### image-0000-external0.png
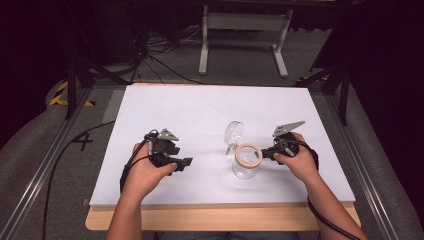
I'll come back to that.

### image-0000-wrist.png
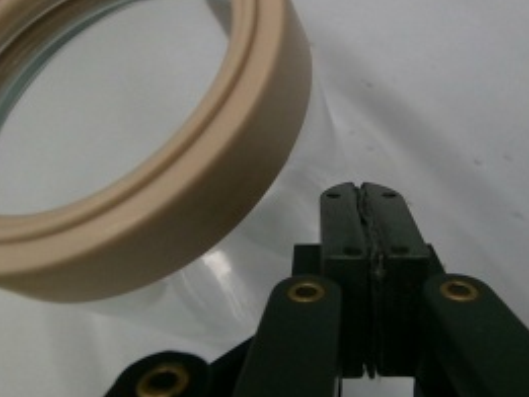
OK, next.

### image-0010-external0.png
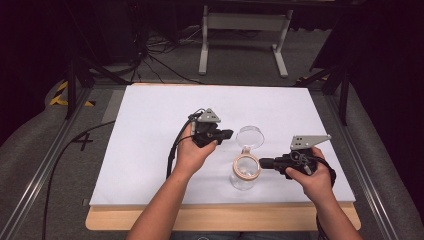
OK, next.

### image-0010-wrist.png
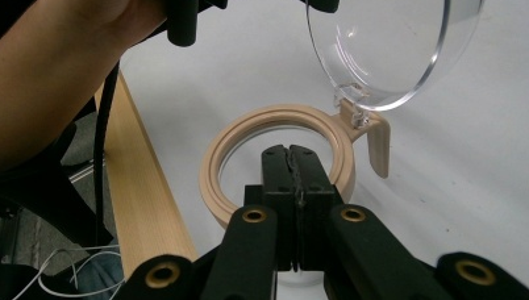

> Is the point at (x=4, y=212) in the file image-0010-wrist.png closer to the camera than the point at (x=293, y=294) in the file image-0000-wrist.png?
no
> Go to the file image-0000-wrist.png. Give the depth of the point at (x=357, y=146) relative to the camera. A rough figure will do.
6 in
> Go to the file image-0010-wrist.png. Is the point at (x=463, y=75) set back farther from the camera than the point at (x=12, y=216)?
no
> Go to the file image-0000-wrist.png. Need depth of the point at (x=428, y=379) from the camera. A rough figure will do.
3 in
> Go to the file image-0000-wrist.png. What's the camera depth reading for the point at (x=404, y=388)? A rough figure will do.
5 in
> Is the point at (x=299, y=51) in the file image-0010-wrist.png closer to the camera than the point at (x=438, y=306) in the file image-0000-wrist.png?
no
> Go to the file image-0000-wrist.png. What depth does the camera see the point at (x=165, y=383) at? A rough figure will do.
2 in
